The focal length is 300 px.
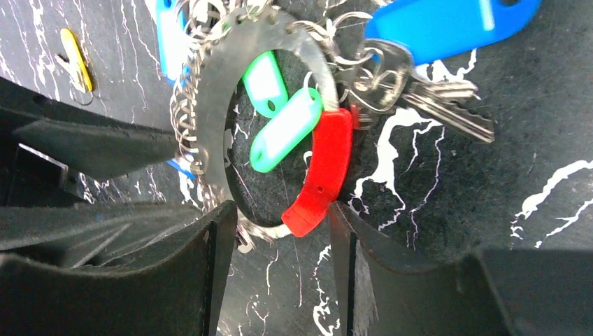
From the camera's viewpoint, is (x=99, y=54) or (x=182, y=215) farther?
(x=99, y=54)

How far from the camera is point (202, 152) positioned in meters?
0.186

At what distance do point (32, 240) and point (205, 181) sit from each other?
91 mm

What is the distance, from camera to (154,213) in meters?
0.158

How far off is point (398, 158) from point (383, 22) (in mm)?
51

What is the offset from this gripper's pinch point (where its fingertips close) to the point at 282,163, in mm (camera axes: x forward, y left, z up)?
(12, 0, 22)

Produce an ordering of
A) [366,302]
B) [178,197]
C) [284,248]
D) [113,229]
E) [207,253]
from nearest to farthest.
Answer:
[366,302], [207,253], [113,229], [284,248], [178,197]

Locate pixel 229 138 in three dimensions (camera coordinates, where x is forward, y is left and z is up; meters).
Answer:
(0.176, 0.040, 0.019)

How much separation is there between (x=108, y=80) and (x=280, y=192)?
0.554 feet

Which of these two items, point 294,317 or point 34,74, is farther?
point 34,74

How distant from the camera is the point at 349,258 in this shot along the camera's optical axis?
90 millimetres

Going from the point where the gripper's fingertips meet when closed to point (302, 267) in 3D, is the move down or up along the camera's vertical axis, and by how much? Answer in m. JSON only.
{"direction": "down", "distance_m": 0.043}

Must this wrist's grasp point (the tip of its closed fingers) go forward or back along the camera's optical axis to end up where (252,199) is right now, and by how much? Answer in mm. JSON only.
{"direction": "forward", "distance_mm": 41}

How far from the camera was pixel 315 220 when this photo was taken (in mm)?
156

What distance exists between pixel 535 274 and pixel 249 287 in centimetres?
23.4

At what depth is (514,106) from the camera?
0.306ft

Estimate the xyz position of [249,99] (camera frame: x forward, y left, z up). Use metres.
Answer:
(0.149, 0.023, 0.035)

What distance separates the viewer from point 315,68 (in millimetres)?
123

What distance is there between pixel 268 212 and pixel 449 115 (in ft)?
0.382

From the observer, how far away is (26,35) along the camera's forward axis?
28.5 centimetres

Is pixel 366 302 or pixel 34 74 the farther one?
pixel 34 74

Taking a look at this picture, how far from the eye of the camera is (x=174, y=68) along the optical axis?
167 millimetres

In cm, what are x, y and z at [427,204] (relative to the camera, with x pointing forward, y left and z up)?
(12.4, -5.3, -1.4)

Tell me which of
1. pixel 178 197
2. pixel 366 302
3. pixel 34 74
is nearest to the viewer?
pixel 366 302

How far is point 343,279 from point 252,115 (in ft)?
0.310

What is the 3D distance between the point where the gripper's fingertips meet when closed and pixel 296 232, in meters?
0.026

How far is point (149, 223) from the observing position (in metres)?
0.163
